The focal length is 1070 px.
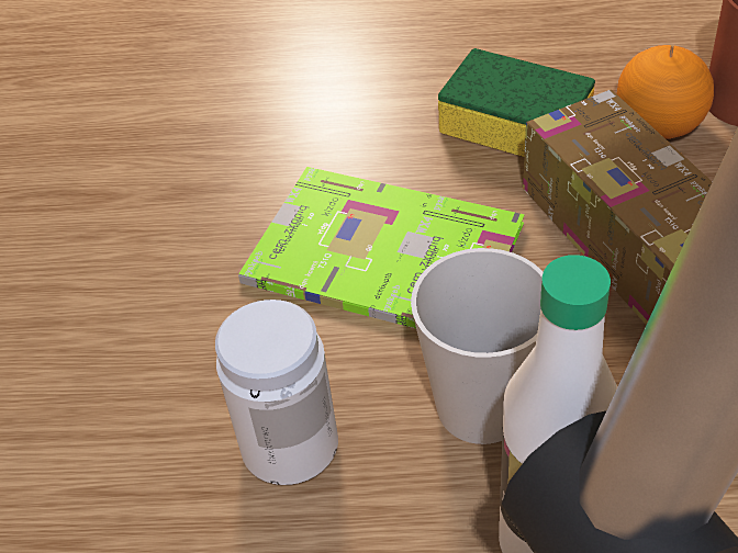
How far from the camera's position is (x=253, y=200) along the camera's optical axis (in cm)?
86.2

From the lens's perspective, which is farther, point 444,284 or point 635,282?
point 635,282

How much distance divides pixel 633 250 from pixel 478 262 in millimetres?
126

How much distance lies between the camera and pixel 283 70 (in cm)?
97.5

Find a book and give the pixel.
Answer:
[367,243]

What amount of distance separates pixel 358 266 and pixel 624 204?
197 millimetres

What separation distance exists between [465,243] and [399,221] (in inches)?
2.19

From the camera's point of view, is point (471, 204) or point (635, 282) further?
point (471, 204)

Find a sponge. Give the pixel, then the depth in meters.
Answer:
[504,99], 0.862 meters

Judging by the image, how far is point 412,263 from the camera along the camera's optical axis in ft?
2.591

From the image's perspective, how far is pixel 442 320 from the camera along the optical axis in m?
0.683

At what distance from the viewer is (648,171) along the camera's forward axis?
0.752 meters

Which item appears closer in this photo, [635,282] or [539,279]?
[539,279]

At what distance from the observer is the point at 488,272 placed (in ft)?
2.194

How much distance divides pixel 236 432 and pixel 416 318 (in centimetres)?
13.3

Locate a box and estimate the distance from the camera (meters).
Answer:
(614, 191), 0.741 meters

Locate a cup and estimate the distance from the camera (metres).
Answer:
[478,320], 0.696 metres

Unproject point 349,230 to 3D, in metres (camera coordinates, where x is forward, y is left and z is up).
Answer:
(0.817, 0.015, 0.035)

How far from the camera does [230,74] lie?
0.977 m

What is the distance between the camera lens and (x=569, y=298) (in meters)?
0.465

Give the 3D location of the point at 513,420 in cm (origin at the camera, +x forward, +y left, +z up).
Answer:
(53.2, -7.2, -7.2)
